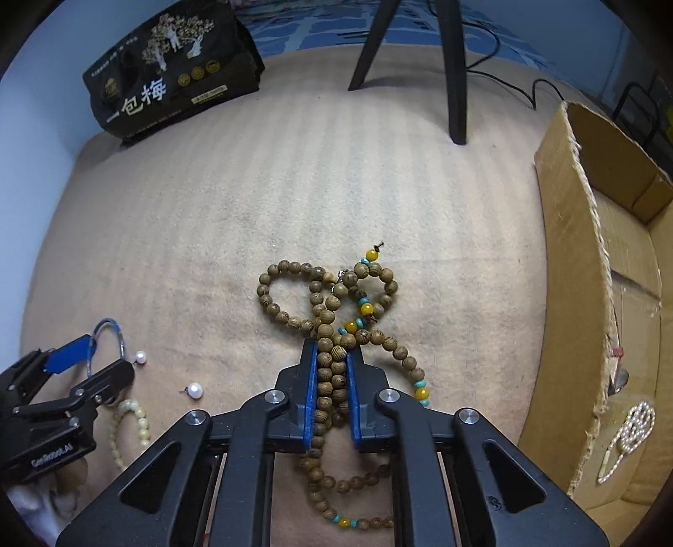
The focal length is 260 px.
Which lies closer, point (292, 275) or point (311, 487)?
point (311, 487)

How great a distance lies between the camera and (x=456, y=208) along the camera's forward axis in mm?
137

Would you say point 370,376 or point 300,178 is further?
point 300,178

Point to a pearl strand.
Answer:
(631, 433)

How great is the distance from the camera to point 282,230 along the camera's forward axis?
0.150 metres

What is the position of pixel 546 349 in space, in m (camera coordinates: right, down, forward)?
(0.108, 0.035, 0.093)

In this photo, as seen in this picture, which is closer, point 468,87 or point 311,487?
point 311,487

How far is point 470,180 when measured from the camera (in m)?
0.143

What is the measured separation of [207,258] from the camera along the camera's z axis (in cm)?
15.3

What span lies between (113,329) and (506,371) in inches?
10.42

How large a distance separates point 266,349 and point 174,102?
0.306 m

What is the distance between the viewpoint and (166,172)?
0.201 m

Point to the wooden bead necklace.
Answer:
(327, 319)

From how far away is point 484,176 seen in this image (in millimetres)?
143

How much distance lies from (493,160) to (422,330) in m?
0.137

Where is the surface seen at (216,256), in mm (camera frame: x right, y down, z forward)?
(-72, -15, 152)

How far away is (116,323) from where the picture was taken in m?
0.150

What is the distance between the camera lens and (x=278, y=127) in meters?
0.190

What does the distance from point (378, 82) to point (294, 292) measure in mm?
221
